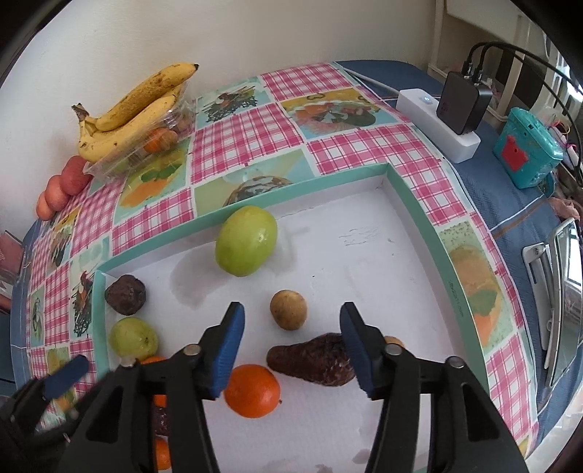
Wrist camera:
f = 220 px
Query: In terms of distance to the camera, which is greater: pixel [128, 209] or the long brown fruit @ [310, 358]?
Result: Pixel [128, 209].
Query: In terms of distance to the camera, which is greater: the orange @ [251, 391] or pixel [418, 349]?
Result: Pixel [418, 349].
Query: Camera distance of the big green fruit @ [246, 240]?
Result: Roughly 14 centimeters from the viewpoint.
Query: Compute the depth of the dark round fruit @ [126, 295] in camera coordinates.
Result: Approximately 15 centimeters.
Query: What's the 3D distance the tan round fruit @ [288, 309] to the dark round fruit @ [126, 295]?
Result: About 13 centimeters apart.
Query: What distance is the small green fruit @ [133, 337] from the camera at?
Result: Close to 13 centimeters.
